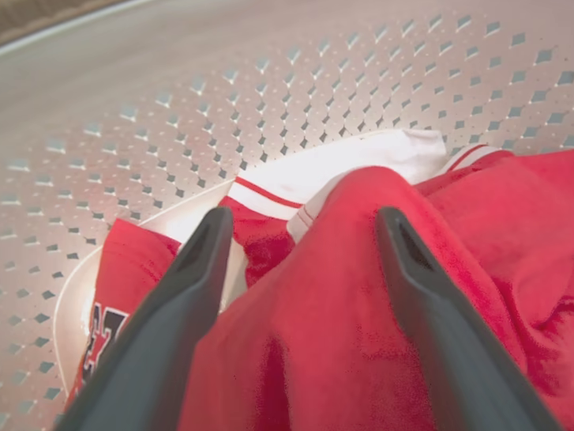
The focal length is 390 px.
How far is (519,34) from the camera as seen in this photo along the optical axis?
5.59 inches

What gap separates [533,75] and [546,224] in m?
0.08

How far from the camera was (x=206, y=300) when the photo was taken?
0.279 feet

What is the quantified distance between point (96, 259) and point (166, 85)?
0.12m

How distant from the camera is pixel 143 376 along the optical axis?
0.214 ft

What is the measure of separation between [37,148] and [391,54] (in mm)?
139

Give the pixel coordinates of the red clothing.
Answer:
[318, 360]

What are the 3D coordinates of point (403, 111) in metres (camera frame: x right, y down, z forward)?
(0.066, -0.058, 0.208)

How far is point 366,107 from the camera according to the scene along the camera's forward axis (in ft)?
0.66

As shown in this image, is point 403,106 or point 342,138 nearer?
point 403,106

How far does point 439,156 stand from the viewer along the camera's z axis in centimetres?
22.0

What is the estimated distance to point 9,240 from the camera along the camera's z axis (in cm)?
15.0

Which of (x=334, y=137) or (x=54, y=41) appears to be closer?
(x=54, y=41)

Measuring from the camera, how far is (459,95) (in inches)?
7.23

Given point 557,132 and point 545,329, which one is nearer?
point 545,329

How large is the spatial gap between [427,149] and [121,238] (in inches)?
6.83

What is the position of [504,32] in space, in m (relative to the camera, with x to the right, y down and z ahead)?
(0.089, -0.074, 0.144)

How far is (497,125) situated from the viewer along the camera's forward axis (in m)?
0.18
